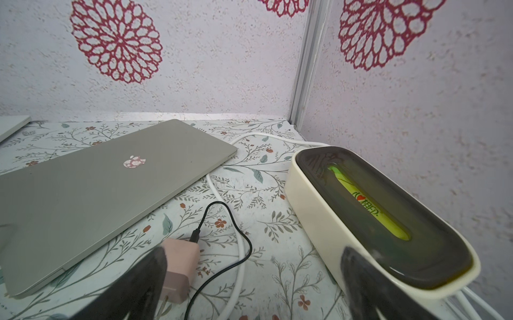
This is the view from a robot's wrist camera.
For the jaws to reach the pink cube charger, they need to travel 73 millimeters left, 79 millimeters down and 49 millimeters forward.
Distance from the fingertips to the dark lid: 140 millimeters.
